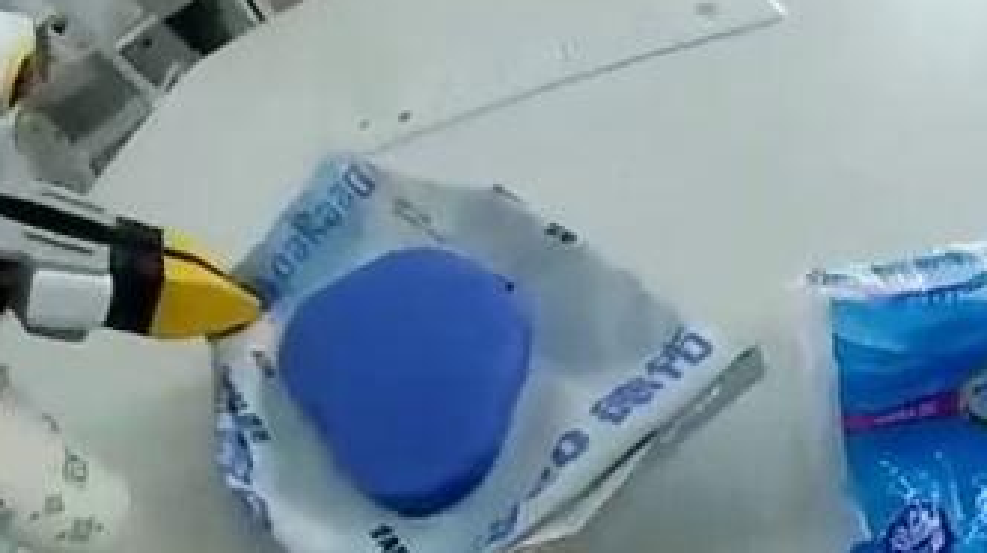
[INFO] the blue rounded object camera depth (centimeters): 17.9
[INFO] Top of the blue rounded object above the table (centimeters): 3.9
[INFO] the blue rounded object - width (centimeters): 6.9
